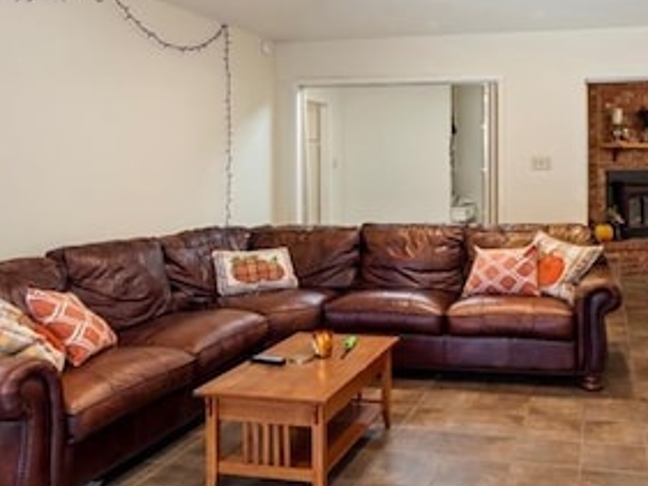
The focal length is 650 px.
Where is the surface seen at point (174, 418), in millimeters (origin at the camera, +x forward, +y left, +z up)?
(3375, 652, -800)

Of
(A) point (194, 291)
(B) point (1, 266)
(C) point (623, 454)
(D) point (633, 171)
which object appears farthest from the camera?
(D) point (633, 171)

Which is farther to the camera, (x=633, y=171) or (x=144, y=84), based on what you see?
(x=633, y=171)

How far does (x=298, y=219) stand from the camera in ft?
22.2

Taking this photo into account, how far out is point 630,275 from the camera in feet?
22.6

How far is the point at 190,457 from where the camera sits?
10.8 ft

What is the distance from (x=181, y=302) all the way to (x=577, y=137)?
353 cm

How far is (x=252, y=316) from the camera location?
3.95 meters

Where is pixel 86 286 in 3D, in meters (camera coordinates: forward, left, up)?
(3.87, 1.21, -0.21)

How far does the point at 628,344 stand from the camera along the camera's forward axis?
447 centimetres

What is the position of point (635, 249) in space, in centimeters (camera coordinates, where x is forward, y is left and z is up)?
(688, -352, -9)

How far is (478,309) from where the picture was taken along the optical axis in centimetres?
391

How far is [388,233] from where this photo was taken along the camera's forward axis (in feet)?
16.0

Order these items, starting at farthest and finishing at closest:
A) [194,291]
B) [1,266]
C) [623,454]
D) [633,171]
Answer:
[633,171]
[194,291]
[1,266]
[623,454]

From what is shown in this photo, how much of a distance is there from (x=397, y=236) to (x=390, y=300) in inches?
30.0

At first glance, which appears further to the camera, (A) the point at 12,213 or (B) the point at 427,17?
(B) the point at 427,17

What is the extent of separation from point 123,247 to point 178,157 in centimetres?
124

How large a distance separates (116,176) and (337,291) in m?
1.62

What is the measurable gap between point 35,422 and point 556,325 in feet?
8.37

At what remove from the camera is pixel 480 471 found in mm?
2812

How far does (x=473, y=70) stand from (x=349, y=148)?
2.92m

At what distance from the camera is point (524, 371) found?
3830mm

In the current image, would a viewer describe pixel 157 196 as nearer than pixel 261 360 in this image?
No
